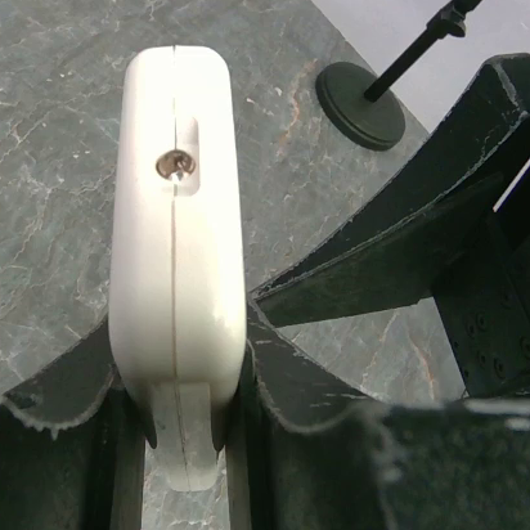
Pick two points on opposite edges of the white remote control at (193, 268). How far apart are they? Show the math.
True size: about 1.7 cm
Endpoints: (111, 268), (243, 268)
Apparent size = 243 - 111 = 132 px
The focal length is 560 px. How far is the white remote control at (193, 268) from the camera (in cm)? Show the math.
Distance = focal length * true size / apparent size = 560 * 1.7 / 132 = 7.2 cm
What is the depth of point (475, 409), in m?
0.03
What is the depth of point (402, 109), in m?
0.63
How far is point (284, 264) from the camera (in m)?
0.45
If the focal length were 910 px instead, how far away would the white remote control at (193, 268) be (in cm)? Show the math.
Distance = focal length * true size / apparent size = 910 * 1.7 / 132 = 11.7 cm
